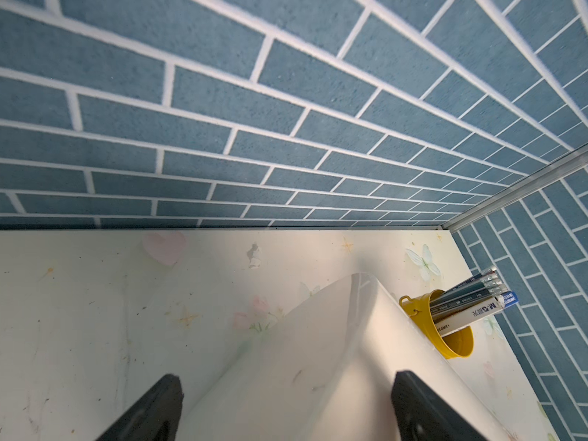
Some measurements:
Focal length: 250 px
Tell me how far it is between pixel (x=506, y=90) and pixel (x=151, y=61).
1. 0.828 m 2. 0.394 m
2
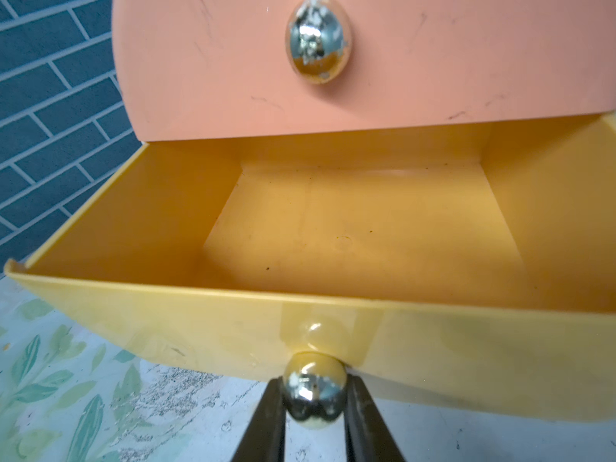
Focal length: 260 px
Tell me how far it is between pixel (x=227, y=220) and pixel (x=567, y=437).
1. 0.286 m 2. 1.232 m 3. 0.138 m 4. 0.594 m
1
